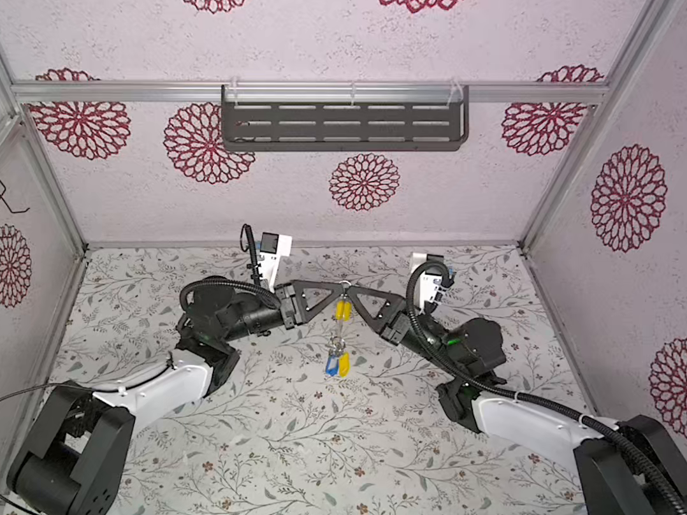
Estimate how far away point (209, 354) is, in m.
0.672
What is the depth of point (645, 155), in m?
0.887
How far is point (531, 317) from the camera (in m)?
1.095
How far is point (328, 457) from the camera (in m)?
0.886
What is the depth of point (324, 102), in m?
0.948
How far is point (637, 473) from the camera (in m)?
0.451
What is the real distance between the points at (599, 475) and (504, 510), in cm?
43.8
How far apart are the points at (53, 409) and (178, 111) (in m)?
0.715
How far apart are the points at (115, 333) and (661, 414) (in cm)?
109.1
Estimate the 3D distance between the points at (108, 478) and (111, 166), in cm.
81.1
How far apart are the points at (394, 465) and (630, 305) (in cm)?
56.3
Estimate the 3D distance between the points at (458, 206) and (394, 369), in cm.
47.6
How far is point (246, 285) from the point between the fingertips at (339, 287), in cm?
20.9
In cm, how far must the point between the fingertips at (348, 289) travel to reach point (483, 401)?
24.5
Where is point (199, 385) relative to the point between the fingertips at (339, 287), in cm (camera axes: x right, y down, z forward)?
-20.0, 13.2, -9.7
